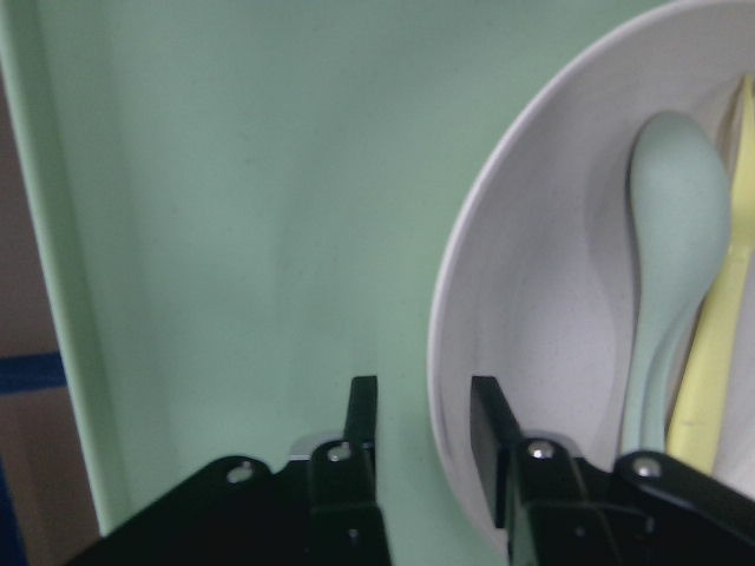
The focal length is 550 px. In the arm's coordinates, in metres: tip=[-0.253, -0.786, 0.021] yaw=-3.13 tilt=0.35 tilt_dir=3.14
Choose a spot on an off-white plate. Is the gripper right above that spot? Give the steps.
Off-white plate: pixel (536, 305)
Going straight down, the gripper lands at: (426, 414)
Offset right in the picture ≈ 0.049 m
Offset up in the picture ≈ 0.022 m
Picture right, in the arm's axes = (cos(yaw), sin(yaw)) = (cos(-3.13), sin(-3.13)) = (-1.000, -0.012)
Picture up, in the arm's axes = (-sin(yaw), cos(yaw)) = (0.012, -1.000)
Move = offset right × picture right + offset up × picture up = 0.049 × (-1.000, -0.012) + 0.022 × (0.012, -1.000) = (-0.049, -0.023) m
Goal = tip + move = (-0.253, -0.786) + (-0.049, -0.023) = (-0.302, -0.809) m
Length of the move = √((-0.049)² + (-0.023)²) = 0.054 m
Lined up (within 0.02 m)? 0.054 ≥ 0.02, so no
